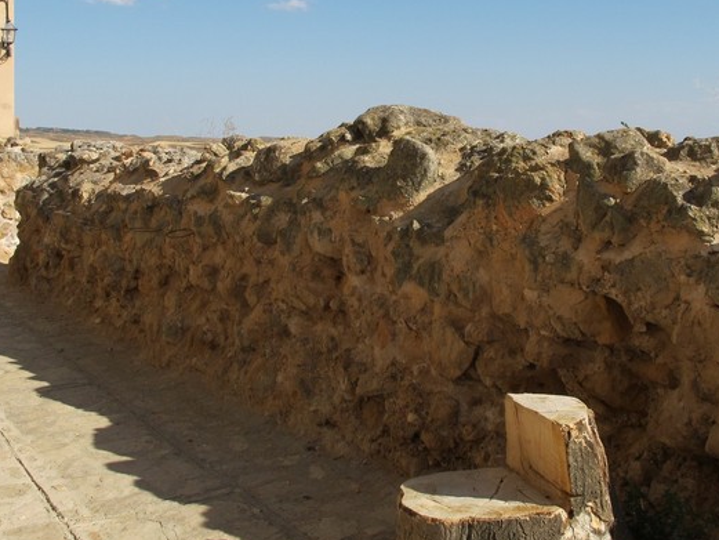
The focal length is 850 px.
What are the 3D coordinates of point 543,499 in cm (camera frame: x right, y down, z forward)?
(67, 84, 316)

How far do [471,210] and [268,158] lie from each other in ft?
8.24

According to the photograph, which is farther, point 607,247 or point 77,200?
point 77,200

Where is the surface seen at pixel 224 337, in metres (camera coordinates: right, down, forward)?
(-1.03, 0.51, 6.60)

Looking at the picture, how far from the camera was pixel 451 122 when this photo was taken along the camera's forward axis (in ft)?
20.6

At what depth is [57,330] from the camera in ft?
28.2

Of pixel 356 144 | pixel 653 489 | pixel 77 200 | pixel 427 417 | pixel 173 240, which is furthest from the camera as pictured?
pixel 77 200

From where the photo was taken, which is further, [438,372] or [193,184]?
[193,184]

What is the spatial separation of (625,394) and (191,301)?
4123 mm

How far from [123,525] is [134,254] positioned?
3.90 m

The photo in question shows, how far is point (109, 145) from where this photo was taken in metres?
13.3

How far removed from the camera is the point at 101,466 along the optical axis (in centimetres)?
514

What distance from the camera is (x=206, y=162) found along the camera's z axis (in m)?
7.74

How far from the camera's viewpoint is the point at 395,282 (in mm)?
4938

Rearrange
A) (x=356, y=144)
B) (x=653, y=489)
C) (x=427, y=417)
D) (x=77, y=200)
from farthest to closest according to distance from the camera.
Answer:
1. (x=77, y=200)
2. (x=356, y=144)
3. (x=427, y=417)
4. (x=653, y=489)

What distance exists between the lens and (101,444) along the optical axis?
5527 mm

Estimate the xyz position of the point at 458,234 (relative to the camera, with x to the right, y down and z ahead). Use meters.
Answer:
(0.54, -0.20, 4.60)

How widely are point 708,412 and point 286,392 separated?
9.56 feet

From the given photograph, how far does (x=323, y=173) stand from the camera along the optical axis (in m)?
5.95

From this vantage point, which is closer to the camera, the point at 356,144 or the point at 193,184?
the point at 356,144

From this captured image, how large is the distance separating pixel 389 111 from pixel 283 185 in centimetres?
98

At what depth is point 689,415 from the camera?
11.6 feet

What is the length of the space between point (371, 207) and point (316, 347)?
101cm
